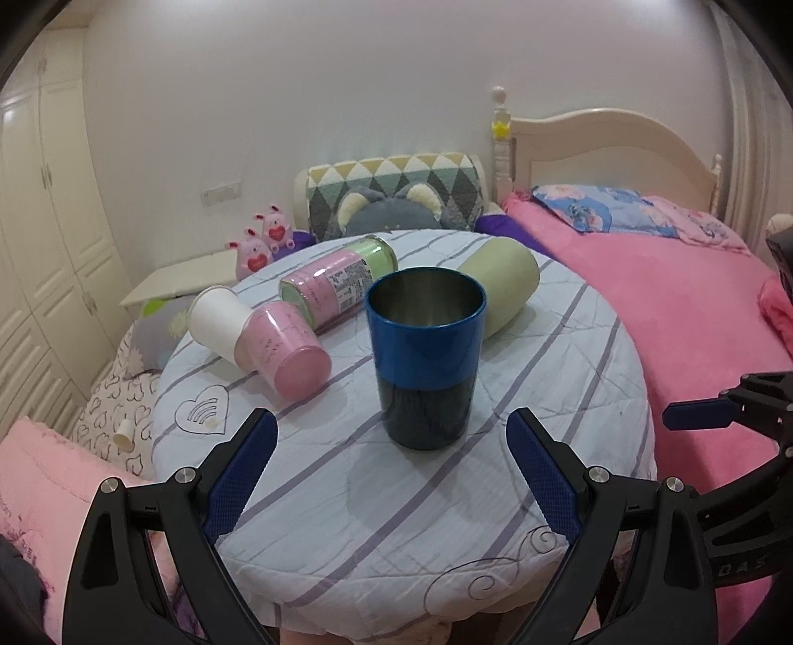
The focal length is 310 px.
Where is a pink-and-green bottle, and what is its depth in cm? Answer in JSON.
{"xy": [337, 280], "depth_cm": 31.2}
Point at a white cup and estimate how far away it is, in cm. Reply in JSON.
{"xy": [218, 320], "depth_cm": 26.6}
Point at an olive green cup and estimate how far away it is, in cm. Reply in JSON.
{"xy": [500, 290], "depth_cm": 26.1}
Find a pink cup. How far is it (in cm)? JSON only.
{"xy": [287, 347], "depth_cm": 22.4}
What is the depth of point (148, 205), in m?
1.206
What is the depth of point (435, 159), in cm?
106.9
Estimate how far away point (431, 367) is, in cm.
15.1
